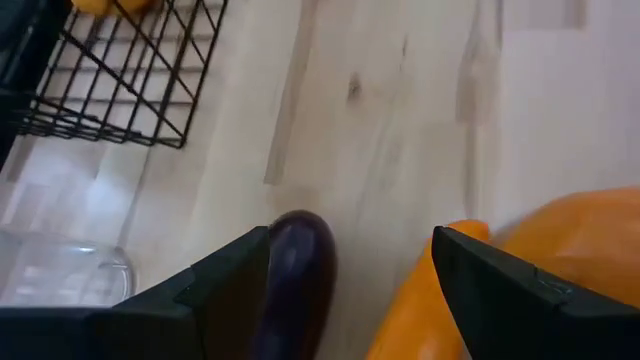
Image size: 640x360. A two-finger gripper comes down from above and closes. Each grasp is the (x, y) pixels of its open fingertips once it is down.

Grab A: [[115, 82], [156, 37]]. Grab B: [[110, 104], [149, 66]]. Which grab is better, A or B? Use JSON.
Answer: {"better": "B", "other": "blocked"}

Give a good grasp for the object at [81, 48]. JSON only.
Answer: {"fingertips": [[120, 101], [145, 74]]}

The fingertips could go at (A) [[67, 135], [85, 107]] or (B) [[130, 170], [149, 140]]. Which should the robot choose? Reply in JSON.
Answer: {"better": "A", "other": "slips"}

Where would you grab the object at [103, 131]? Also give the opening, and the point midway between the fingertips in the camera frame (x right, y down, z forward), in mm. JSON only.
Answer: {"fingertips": [[82, 141], [97, 104]], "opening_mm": 30, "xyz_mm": [-171, -45, 236]}

